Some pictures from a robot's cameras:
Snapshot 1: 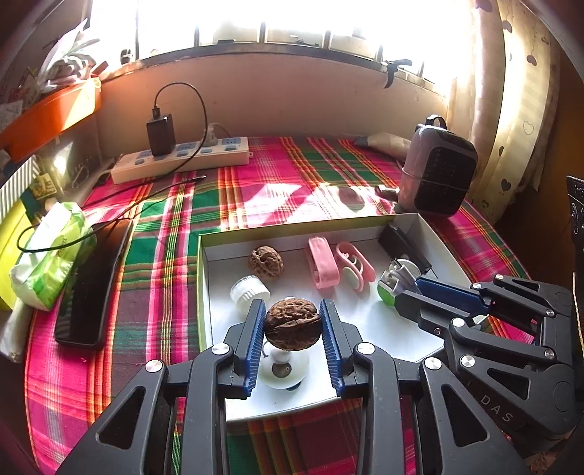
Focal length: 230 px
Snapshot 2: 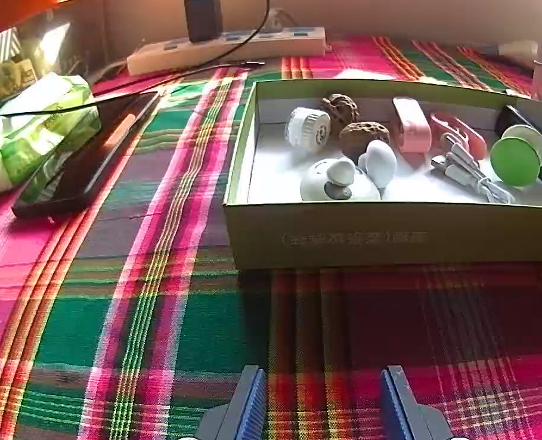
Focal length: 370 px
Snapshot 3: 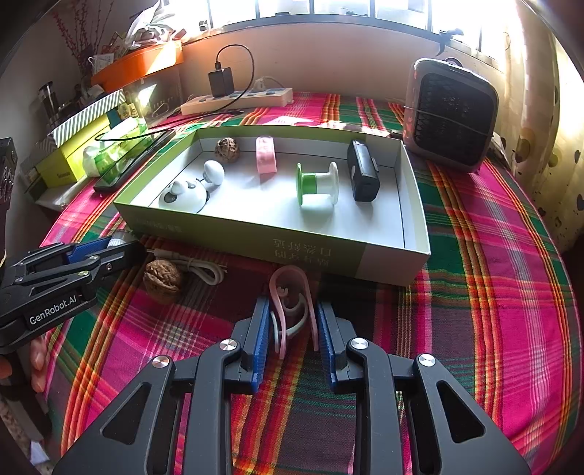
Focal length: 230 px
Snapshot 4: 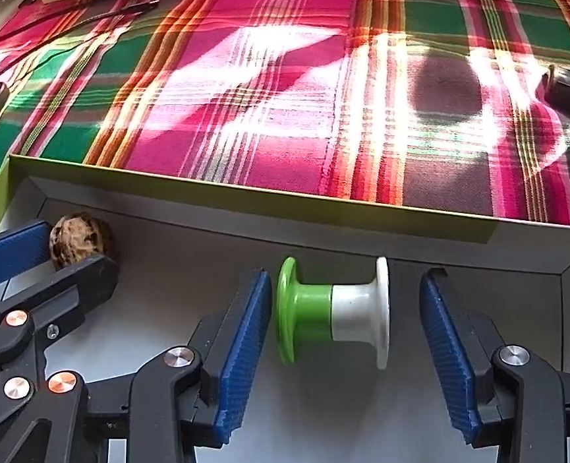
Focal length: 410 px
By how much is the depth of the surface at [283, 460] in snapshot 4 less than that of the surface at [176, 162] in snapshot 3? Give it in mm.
103

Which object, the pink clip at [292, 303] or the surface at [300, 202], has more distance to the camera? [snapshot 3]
surface at [300, 202]

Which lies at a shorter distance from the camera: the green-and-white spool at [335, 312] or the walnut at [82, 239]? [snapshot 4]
green-and-white spool

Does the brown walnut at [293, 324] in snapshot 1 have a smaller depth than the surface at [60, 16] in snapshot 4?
yes

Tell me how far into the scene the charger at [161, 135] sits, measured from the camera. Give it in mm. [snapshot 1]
286

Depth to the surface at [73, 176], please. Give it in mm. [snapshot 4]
151

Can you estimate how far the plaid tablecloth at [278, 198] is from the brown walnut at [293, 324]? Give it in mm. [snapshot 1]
207

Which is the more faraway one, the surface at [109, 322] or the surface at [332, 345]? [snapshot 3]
surface at [109, 322]

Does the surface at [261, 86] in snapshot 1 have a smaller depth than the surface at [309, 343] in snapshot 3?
no

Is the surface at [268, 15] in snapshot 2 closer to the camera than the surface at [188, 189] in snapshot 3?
no

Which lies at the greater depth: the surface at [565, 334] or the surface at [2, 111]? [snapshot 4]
surface at [2, 111]

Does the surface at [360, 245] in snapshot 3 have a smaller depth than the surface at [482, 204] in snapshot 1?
yes

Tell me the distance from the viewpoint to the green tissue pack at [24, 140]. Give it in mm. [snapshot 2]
250

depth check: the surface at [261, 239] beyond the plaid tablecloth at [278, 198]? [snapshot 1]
no

